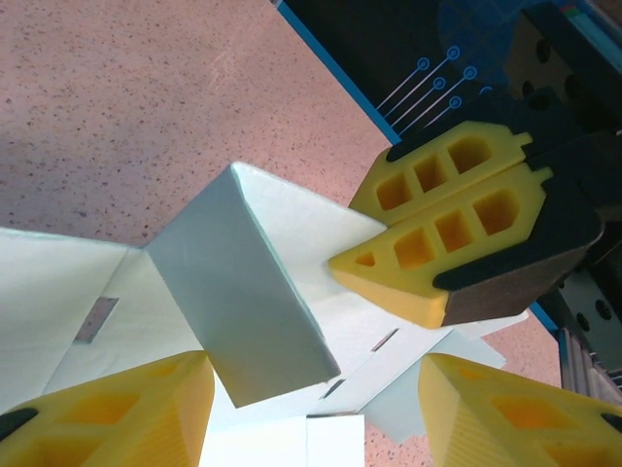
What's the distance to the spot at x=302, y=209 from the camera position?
From the lens, the spot at x=302, y=209 is about 9.2 cm away.

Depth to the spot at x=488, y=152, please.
Measured from the camera, the spot at x=488, y=152 is 10.4 cm away.

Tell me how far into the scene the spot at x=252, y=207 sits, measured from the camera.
The spot at x=252, y=207 lies at roughly 8.3 cm from the camera.

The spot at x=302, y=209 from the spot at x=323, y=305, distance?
The spot at x=302, y=209 and the spot at x=323, y=305 sit about 5.7 cm from each other.

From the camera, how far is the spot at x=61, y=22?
The range from the camera to the spot at x=61, y=22 is 28.8 cm.

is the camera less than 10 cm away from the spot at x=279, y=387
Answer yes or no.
Yes

